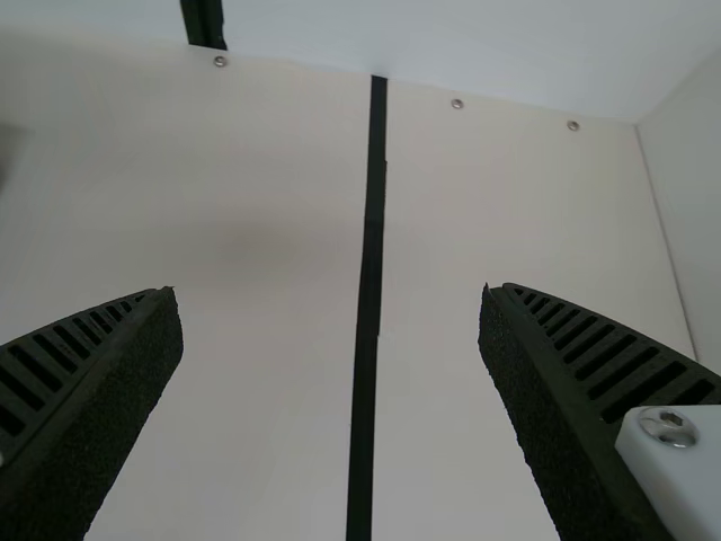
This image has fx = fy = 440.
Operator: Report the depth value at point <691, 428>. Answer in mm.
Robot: 60 mm.
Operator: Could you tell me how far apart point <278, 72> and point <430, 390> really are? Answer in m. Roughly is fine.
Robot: 0.35 m.
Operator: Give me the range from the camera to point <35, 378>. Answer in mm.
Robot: 76 mm.
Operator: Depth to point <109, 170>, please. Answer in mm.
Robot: 384 mm.
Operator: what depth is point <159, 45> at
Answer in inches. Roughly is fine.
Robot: 18 in.
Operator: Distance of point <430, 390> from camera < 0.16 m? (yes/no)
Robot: No.
